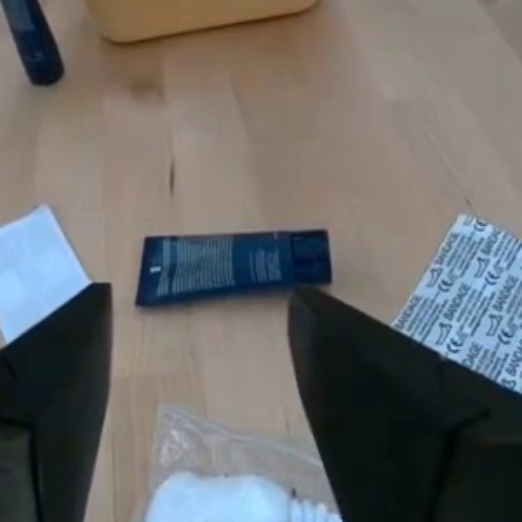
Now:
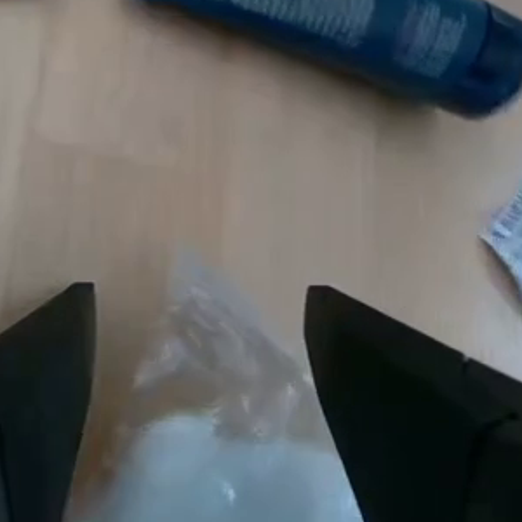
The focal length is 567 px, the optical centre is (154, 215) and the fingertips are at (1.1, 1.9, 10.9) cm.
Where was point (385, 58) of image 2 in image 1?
[249, 283]
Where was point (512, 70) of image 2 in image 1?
[320, 253]
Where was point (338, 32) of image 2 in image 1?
[222, 283]
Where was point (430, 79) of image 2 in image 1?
[279, 280]
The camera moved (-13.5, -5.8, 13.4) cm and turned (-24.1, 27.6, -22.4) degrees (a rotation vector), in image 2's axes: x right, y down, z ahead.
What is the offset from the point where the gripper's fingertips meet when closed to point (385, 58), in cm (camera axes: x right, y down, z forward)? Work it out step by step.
Match in image 1: (249, 283)
Lens distortion: small
Corrected for the turn = (249, 283) rotated by (24.1, -27.6, 22.4) degrees = (-15, 14)
Disparity in x = -15 − 385 = -400 px
Pixels from centre = -15 − 154 = -169 px
Depth = (focal length × move right − pixels from centre × move ahead) / disparity = (567 × (-13.5) − (-169) × 13.4) / (-400) = (-7654.5 − (-2264.6)) / (-400) = -5389.9 / (-400) = 13.5 cm
Right of the camera = (x − centre x) × depth / focal length = (385 − 154) × 13.5 / 567 = 5.5 cm
Down from the camera = (y − centre y) × depth / focal length = (58 − 215) × 13.5 / 567 = -3.7 cm
From the fingertips = (right, down, depth) − fingertips = (5.5, -3.7, 13.5) − (1.1, 1.9, 10.9) = (4.4, -5.6, 2.6) cm
Is that point where the fingertips would close? no
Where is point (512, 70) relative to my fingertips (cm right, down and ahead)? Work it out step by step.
Match in image 1: (320, 253)
Lens distortion: small
Corrected for the turn = (320, 253) rotated by (24.1, -27.6, 22.4) degrees = (66, 17)
Disparity in x = 66 − 512 = -446 px
Pixels from centre = 66 − 154 = -88 px
Depth = (focal length × move right − pixels from centre × move ahead) / disparity = (567 × (-13.5) − (-88) × 13.4) / (-446) = (-7654.5 − (-1179.2)) / (-446) = -6475.3 / (-446) = 14.5 cm
Right of the camera ≈ 9.3 cm
Down from the camera ≈ -3.8 cm
From the fingertips = (right, down, depth) − fingertips = (9.3, -3.8, 14.5) − (1.1, 1.9, 10.9) = (8.2, -5.7, 3.6) cm
Is that point where the fingertips would close? no
